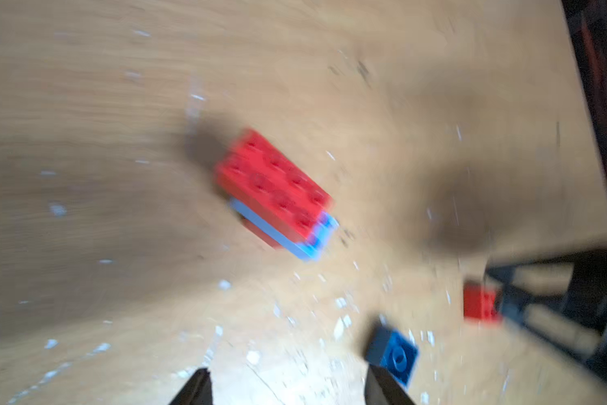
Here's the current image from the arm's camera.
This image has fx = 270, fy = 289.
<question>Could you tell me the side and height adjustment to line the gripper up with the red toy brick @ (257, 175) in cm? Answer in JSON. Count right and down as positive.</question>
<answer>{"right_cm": -1.5, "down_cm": -4.3}</answer>
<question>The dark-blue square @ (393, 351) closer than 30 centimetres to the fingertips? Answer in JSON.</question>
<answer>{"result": true}</answer>
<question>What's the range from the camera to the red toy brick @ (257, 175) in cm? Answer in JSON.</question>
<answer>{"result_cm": 15.1}</answer>
